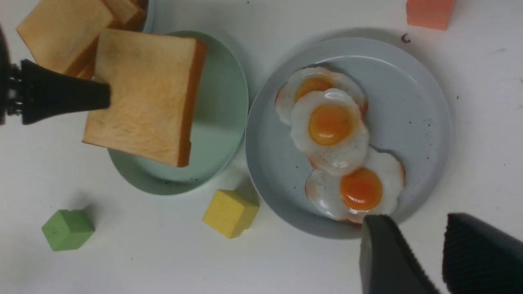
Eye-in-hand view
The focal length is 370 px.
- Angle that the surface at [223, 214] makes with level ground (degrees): 1
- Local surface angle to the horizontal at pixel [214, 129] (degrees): 1
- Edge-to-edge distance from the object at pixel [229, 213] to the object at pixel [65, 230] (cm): 17.0
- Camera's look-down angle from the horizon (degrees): 66
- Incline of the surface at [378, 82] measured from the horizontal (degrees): 2
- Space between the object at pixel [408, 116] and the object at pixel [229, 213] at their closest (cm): 1.0
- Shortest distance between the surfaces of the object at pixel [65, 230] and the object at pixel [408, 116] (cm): 21.6
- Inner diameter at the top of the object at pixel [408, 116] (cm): 17.6
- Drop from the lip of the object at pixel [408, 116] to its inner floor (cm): 1.5
